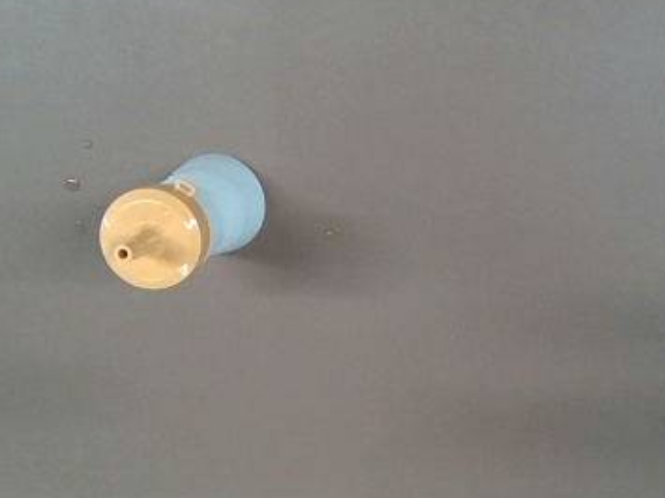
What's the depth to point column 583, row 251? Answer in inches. roughly 20.5in
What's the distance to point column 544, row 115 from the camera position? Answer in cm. roughly 50.7cm
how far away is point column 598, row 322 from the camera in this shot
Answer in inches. roughly 20.9in
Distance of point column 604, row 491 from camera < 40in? yes
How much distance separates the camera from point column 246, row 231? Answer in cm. roughly 49.0cm
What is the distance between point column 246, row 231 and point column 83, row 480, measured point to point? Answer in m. roughly 0.258m
